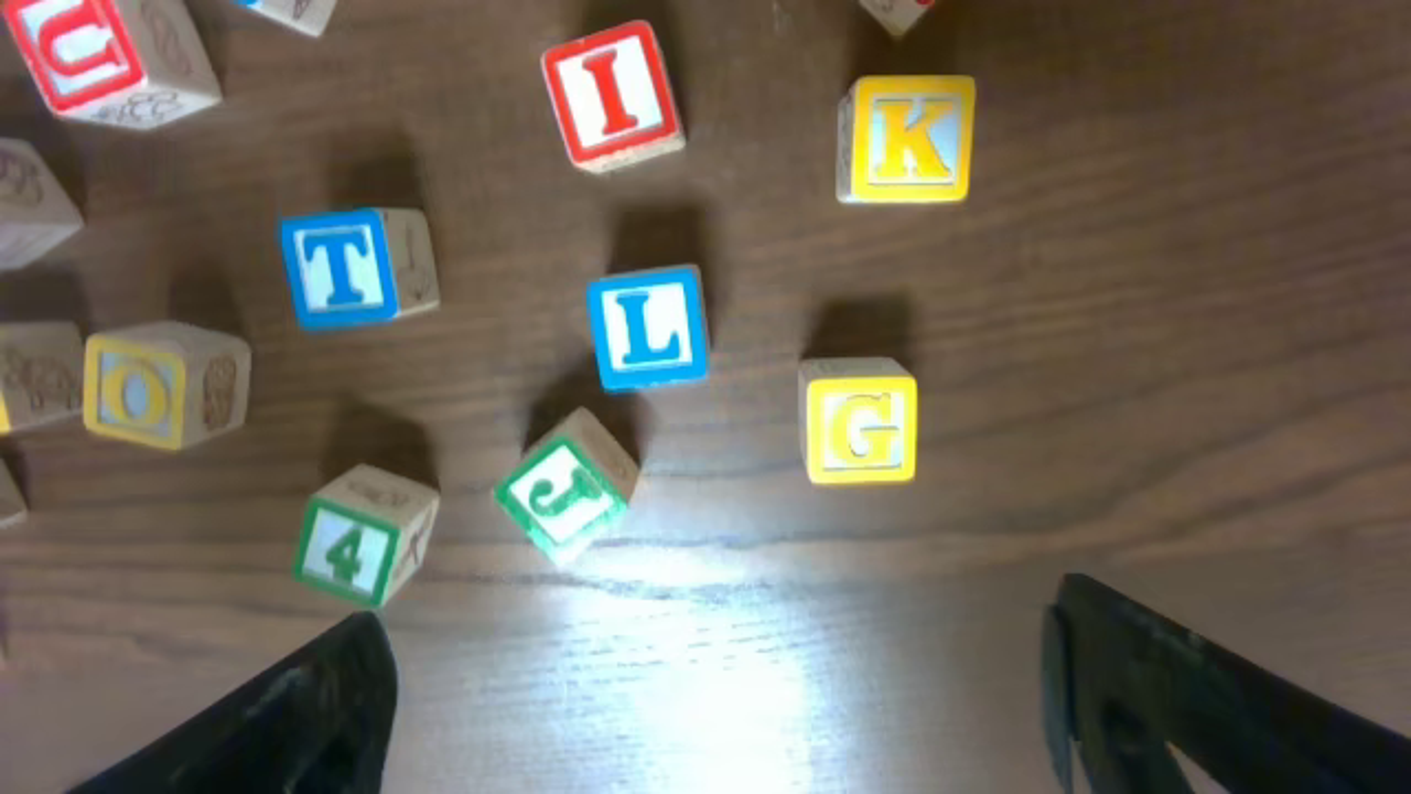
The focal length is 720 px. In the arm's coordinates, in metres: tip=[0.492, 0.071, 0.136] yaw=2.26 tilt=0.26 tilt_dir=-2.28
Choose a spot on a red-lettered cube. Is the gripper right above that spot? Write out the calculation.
Red-lettered cube: pixel (605, 69)
Where the gripper would land: (721, 427)
Offset right in the image ~ -0.030 m
Offset up in the image ~ 0.102 m
Image right, in the arm's axes = (cos(yaw), sin(yaw)) = (cos(2.26), sin(2.26)) = (-0.636, 0.772)
Image up, in the arm's axes = (-sin(yaw), cos(yaw)) = (-0.772, -0.636)
Move = offset right * image right + offset up * image up = -0.030 * (-0.636, 0.772) + 0.102 * (-0.772, -0.636) = (-0.060, -0.088) m
New position = tip + move = (0.492, 0.071) + (-0.060, -0.088) = (0.432, -0.017) m
Length of the move = sqrt((-0.060)**2 + (-0.088)**2) = 0.107 m
Lined up (within 0.02 m)? 0.107 >= 0.02, so no
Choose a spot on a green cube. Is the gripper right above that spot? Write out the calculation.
Green cube: pixel (565, 492)
Where the gripper would land: (721, 427)
Offset right in the image ~ -0.045 m
Offset up in the image ~ -0.014 m
Image right, in the arm's axes = (cos(yaw), sin(yaw)) = (cos(2.26), sin(2.26)) = (-0.636, 0.772)
Image up, in the arm's axes = (-sin(yaw), cos(yaw)) = (-0.772, -0.636)
Move = offset right * image right + offset up * image up = -0.045 * (-0.636, 0.772) + (-0.014) * (-0.772, -0.636) = (0.039, -0.026) m
New position = tip + move = (0.492, 0.071) + (0.039, -0.026) = (0.531, 0.045) m
Length of the move = sqrt(0.039**2 + (-0.026)**2) = 0.047 m
Lined up (within 0.02 m)? 0.047 >= 0.02, so no
